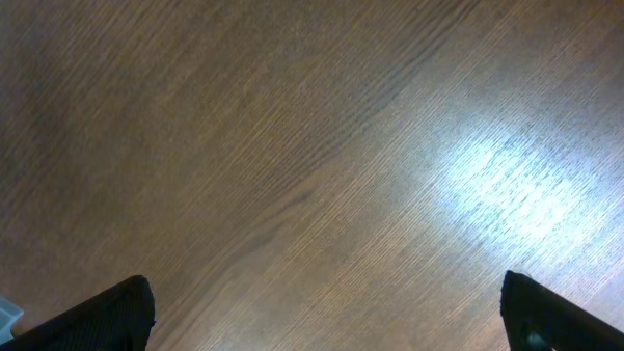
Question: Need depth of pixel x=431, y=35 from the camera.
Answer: ~268 mm.

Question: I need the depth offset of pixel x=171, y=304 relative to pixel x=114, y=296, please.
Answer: ~216 mm.

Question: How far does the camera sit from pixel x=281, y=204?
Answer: ~286 mm.

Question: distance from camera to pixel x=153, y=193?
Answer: ~277 mm.

